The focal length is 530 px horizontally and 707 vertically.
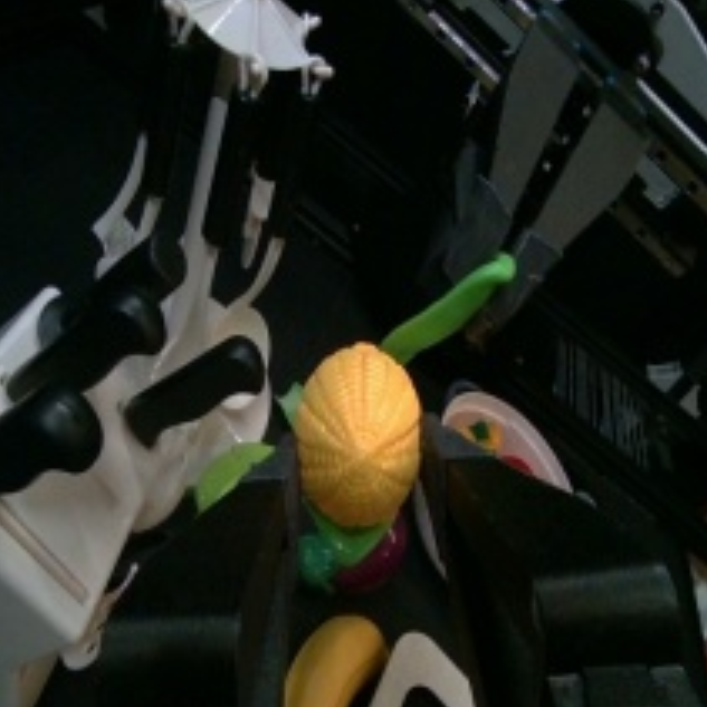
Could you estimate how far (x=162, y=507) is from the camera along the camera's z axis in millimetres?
174

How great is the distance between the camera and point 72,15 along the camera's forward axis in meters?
0.418

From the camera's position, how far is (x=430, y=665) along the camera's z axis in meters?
0.242

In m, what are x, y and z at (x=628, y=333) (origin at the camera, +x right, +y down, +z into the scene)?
(0.267, -0.015, 0.510)

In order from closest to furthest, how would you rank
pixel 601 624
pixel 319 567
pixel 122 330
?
pixel 601 624 < pixel 122 330 < pixel 319 567

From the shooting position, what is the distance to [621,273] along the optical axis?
491mm

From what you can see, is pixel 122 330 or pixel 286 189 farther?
pixel 286 189

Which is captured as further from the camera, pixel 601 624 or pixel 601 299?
pixel 601 299

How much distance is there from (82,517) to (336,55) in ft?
1.310

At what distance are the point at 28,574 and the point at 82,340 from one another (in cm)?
4.8

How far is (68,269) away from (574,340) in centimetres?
42.6

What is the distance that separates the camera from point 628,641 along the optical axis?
71 mm

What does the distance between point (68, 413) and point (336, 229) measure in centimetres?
33.6

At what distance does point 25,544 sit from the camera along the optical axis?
13.1cm

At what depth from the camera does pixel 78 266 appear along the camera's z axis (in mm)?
306

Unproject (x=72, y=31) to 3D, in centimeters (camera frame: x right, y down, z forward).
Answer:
(-22.6, -19.4, 42.0)

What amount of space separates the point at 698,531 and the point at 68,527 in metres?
0.473

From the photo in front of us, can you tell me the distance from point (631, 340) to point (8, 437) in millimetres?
532

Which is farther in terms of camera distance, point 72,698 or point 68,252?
point 68,252

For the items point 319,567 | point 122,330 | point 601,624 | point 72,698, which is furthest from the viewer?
point 319,567

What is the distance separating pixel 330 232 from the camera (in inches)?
16.68

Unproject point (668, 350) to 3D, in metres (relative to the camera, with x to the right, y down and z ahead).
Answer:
(0.299, -0.002, 0.497)

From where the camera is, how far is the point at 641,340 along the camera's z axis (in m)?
0.509
